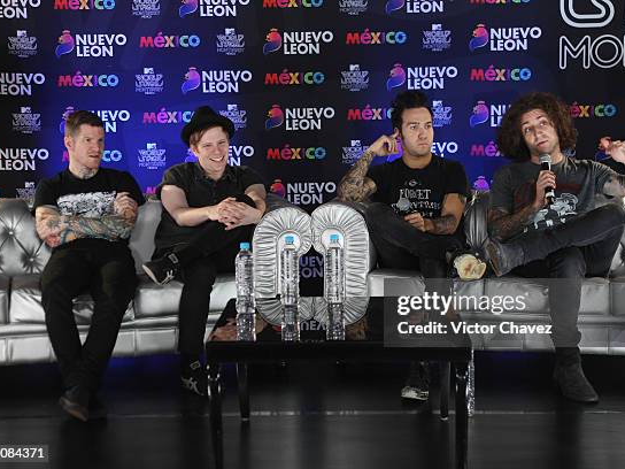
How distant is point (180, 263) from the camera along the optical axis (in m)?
3.77

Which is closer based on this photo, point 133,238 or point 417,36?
point 133,238

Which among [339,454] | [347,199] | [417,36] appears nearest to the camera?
[339,454]

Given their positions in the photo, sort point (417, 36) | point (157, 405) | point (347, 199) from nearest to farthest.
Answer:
1. point (157, 405)
2. point (347, 199)
3. point (417, 36)

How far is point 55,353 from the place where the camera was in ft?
11.3

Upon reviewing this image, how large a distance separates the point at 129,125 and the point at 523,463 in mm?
3410

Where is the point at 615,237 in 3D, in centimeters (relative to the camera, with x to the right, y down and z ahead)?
(126, 1, 376)

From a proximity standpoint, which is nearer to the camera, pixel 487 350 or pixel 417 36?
pixel 487 350

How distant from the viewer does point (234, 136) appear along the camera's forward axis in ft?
17.7

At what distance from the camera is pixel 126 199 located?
3996 mm

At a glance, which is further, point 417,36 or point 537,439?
point 417,36

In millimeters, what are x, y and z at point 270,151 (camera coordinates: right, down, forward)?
(-252, -500, 5436)

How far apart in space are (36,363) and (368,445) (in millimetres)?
1817

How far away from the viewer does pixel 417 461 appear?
2.86 meters

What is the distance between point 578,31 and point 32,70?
3197 millimetres

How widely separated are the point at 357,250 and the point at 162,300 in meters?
0.87

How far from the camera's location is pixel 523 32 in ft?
17.1

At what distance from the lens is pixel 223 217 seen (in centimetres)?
389

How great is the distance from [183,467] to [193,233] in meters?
1.36

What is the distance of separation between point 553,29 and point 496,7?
1.14 ft

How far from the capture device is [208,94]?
5.38 m

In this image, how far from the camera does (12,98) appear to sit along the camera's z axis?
539 centimetres

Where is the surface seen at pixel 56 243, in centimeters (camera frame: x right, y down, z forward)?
(-110, 4, 390)
